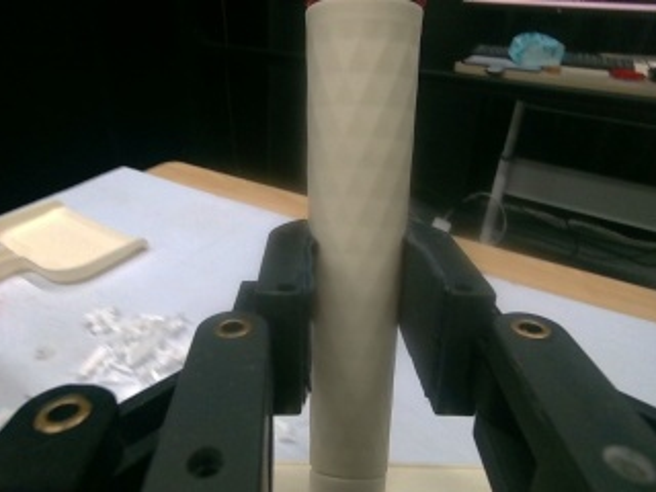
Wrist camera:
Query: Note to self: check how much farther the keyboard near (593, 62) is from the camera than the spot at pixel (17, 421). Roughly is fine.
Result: About 1182 millimeters.
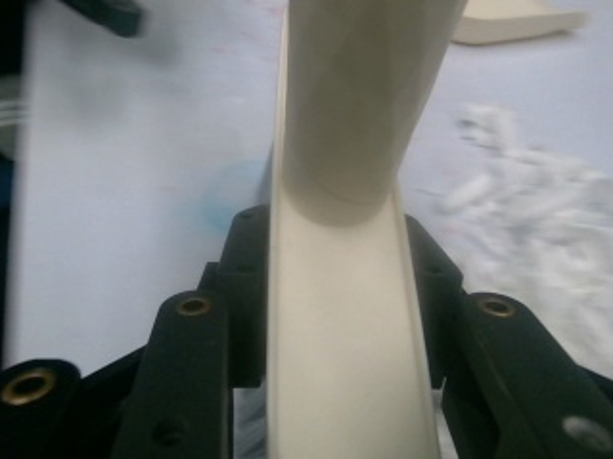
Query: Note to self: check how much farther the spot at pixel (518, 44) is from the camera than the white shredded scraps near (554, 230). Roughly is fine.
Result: About 92 millimeters.
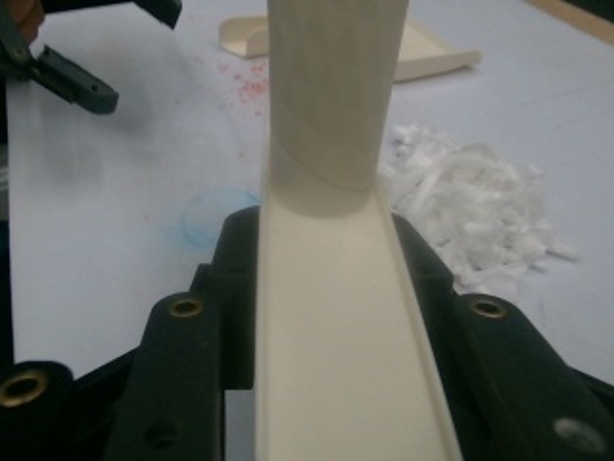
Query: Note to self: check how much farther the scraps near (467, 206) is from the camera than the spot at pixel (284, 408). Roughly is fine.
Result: About 165 millimeters.
